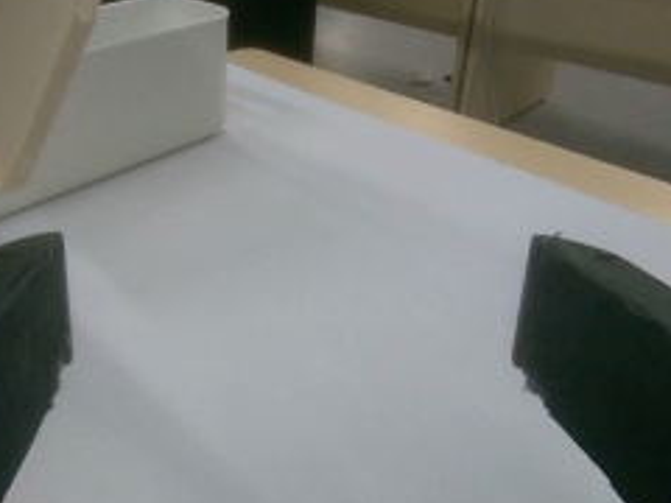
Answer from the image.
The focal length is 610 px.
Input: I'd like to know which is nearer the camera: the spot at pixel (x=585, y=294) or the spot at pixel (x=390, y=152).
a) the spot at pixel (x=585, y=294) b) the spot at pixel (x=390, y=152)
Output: a
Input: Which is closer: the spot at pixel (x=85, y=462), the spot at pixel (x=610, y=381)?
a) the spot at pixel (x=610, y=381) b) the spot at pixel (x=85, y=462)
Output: a
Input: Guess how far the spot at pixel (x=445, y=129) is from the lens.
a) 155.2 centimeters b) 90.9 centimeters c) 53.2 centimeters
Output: c
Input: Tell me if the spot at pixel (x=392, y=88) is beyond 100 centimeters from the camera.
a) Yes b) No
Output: a
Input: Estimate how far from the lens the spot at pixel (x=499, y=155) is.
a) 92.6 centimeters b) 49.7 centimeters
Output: b
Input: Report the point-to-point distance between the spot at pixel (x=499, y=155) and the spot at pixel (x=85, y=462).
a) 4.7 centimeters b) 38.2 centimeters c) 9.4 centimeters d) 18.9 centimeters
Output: b
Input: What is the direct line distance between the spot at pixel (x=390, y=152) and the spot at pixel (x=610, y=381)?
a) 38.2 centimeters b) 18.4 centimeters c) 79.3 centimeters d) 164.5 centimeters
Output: a
